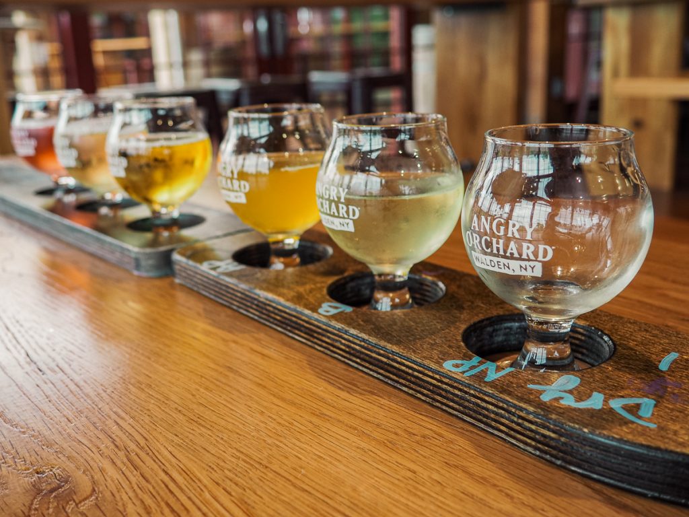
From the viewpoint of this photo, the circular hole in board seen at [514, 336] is 47.6 centimetres away.
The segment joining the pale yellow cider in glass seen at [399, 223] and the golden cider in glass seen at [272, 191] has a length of 9.8 centimetres.
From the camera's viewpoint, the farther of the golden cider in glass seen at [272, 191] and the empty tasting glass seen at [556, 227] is the golden cider in glass.
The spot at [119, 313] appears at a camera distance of 56.0 centimetres.
